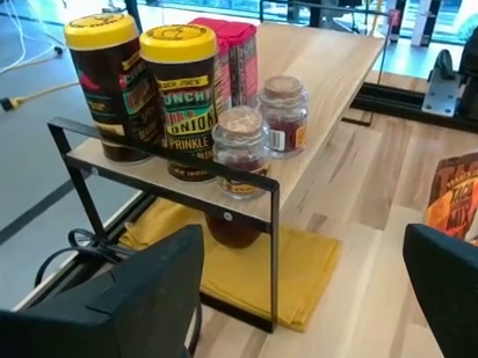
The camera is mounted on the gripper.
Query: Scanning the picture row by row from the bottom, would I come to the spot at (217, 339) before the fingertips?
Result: Yes.
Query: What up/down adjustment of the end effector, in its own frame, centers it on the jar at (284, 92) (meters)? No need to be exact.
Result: Up 0.02 meters.
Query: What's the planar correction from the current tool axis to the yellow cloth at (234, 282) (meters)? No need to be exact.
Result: Left 0.04 meters, then down 0.18 meters.
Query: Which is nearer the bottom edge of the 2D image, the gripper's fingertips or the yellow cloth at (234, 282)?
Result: The yellow cloth at (234, 282).
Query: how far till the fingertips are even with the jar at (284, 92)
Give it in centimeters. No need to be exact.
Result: About 21 centimeters.
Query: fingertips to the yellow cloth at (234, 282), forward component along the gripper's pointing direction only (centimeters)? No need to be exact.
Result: About 23 centimeters.
